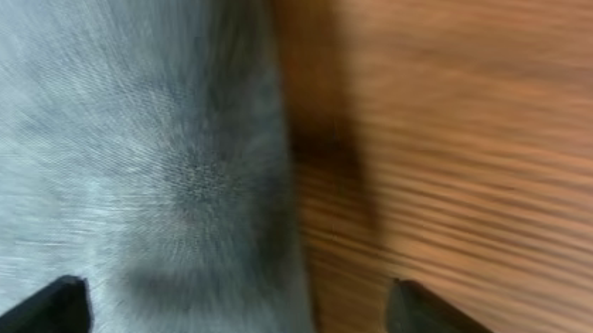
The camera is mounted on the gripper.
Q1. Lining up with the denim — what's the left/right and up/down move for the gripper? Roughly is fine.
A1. Roughly 62 millimeters to the left and 13 millimeters up.

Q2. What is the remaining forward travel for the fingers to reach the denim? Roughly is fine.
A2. 58 millimeters forward.

